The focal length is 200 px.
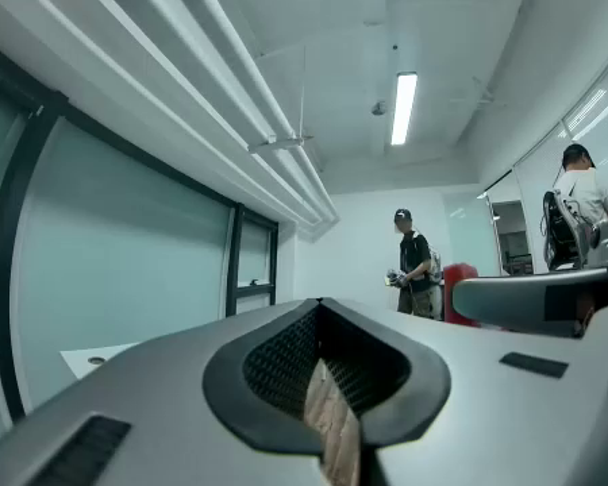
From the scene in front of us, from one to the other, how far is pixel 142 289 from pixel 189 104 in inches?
45.40

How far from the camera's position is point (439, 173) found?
3.226 metres

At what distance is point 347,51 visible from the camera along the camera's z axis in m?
1.563

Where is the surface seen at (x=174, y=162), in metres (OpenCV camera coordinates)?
(-0.859, -0.494, 1.162)

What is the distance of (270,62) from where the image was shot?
169.2cm

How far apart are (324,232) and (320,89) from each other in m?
2.367

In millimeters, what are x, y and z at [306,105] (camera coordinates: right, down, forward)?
(5, -1872, 2409)

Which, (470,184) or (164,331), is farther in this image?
(470,184)

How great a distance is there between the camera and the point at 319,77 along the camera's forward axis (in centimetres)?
192.7

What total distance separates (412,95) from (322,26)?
114.3 centimetres

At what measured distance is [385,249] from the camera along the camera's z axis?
3.340 m

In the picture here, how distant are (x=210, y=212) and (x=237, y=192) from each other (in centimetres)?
31.1

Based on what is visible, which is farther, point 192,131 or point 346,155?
point 346,155

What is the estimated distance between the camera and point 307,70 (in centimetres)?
183.1

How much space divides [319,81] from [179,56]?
1975 mm

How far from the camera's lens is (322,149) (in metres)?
3.510

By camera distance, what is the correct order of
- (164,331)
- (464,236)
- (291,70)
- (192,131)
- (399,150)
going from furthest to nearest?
1. (399,150)
2. (464,236)
3. (291,70)
4. (164,331)
5. (192,131)

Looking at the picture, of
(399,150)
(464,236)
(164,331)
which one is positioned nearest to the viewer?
(164,331)

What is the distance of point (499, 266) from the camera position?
2.689 meters

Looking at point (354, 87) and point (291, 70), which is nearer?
point (291, 70)

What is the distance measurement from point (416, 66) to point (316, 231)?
3015 mm

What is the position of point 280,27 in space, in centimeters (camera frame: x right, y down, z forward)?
(-26.8, -198.6, 127.2)

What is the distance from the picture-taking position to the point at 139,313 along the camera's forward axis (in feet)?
3.630
